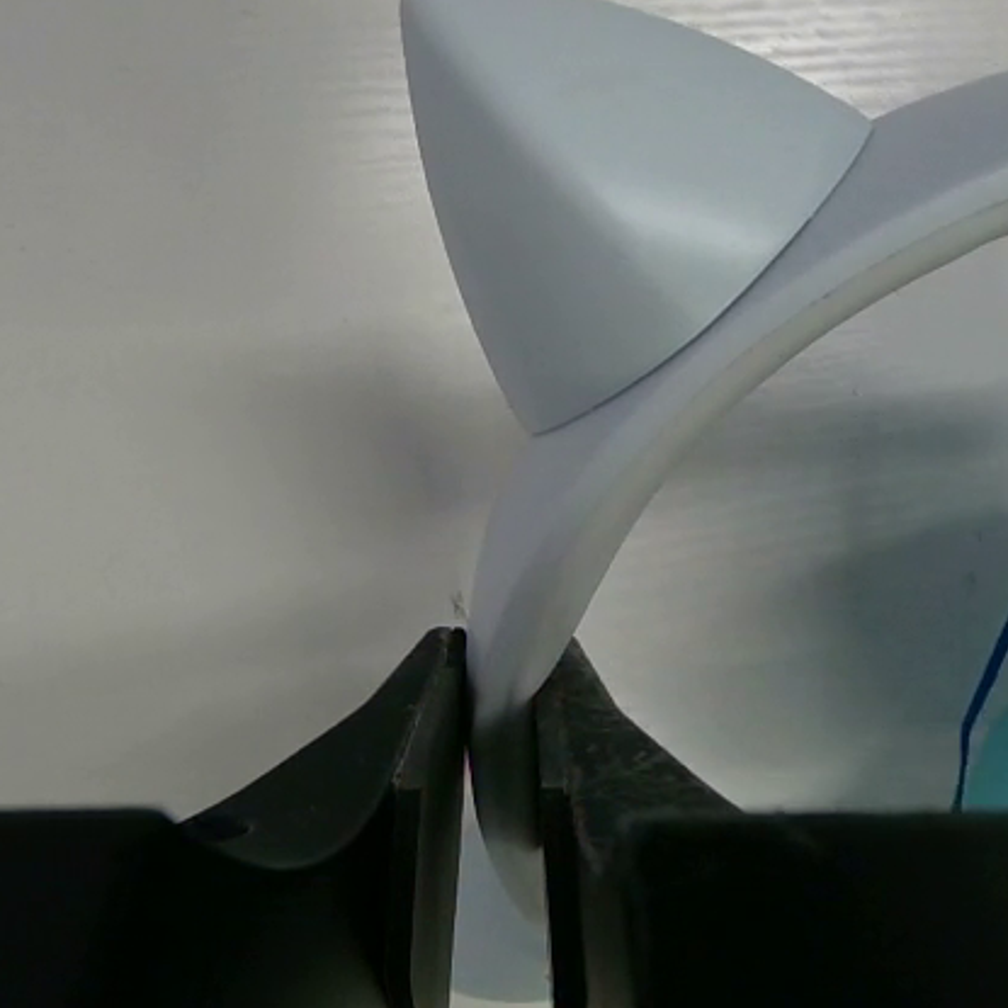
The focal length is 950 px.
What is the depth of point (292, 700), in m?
0.206
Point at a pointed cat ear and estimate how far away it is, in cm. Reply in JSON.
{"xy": [620, 161], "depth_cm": 9.4}
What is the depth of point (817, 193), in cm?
9.6
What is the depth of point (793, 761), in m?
0.226
